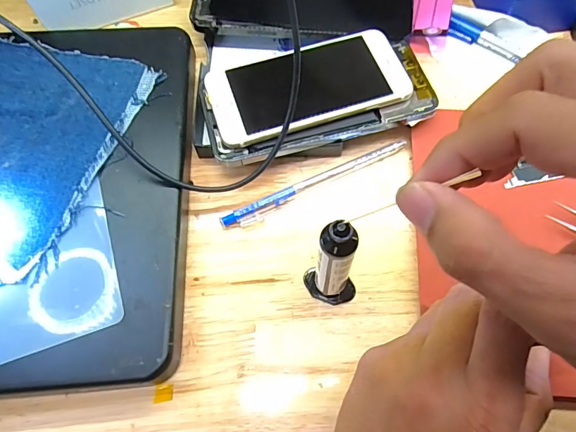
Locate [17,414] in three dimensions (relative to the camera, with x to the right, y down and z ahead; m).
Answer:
(-0.147, 0.108, 0.240)

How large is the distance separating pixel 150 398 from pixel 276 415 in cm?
7.1

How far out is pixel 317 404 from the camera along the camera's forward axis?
234 mm

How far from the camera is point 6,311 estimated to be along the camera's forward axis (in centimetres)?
24.0

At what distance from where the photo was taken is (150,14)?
358 mm

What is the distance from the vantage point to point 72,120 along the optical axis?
0.288 m

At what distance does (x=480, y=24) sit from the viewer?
1.069 ft

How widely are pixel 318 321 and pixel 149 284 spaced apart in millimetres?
101

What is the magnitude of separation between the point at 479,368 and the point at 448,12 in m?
0.293

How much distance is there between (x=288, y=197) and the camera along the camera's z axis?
0.285 meters

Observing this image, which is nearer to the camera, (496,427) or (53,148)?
(496,427)

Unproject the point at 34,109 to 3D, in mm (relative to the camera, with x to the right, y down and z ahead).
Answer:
(-168, -71, 292)

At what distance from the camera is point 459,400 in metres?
0.156

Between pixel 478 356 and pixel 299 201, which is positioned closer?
pixel 478 356

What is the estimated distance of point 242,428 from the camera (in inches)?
9.16

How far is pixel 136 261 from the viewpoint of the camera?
0.823 feet

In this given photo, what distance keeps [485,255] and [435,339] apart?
7.6cm

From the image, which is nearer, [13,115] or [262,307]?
[262,307]

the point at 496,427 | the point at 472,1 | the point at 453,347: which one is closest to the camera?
the point at 496,427

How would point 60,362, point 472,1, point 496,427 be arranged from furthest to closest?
point 472,1 → point 60,362 → point 496,427

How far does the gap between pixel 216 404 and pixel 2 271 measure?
0.460 feet

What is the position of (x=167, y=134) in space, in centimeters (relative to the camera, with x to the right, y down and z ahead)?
(-8.0, -5.4, 28.6)

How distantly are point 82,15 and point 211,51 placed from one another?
0.325ft
